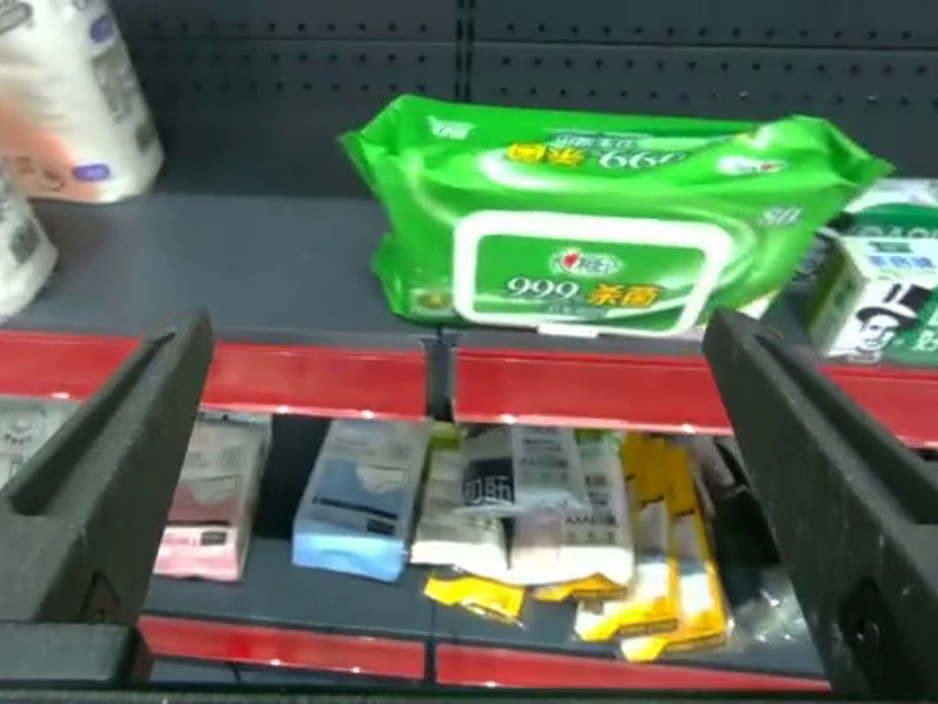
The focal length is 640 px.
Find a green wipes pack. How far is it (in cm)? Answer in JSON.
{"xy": [589, 223], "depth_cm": 27.6}
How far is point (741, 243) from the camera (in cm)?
27.9
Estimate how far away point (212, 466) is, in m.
0.74
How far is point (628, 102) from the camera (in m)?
0.53
